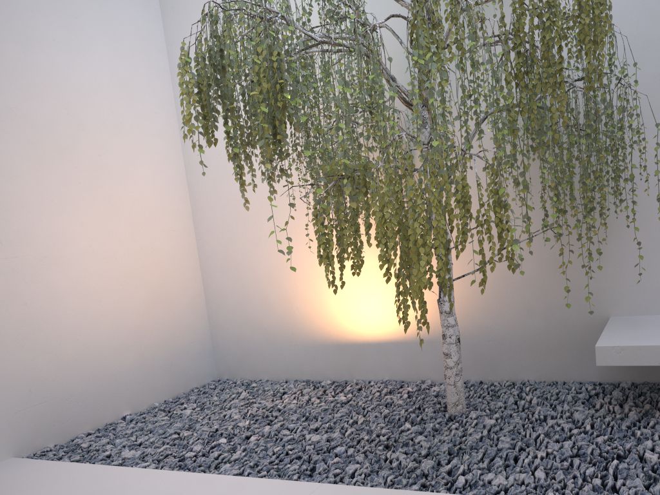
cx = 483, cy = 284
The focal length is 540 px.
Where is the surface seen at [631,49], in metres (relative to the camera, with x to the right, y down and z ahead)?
(0.81, -1.33, 3.06)

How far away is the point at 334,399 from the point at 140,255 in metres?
1.79

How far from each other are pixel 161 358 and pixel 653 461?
3.54 metres

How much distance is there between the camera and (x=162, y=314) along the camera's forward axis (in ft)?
13.2

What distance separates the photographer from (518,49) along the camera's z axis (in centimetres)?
220

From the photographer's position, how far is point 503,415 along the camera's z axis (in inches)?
119

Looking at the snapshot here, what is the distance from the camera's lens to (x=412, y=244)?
1875 millimetres

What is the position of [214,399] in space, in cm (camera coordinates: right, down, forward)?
(-191, 83, 389)

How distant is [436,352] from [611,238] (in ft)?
4.63

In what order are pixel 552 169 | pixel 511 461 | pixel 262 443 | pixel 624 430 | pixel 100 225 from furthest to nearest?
pixel 100 225, pixel 262 443, pixel 624 430, pixel 511 461, pixel 552 169

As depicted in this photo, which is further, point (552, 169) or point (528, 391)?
point (528, 391)

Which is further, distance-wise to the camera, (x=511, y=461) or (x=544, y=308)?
(x=544, y=308)

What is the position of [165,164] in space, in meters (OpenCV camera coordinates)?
(-2.41, -0.90, 4.09)

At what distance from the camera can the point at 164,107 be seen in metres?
4.10

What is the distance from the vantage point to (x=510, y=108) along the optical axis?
2.07m

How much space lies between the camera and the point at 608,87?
274 centimetres

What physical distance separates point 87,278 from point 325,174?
2.30m

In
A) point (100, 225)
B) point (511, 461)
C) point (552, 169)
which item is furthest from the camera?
point (100, 225)

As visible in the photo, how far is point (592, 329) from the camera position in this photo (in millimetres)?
3371

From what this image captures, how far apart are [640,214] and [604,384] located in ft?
3.45

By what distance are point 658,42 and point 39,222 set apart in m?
3.76

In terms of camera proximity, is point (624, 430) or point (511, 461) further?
point (624, 430)

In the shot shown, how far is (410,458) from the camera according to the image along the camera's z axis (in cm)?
259
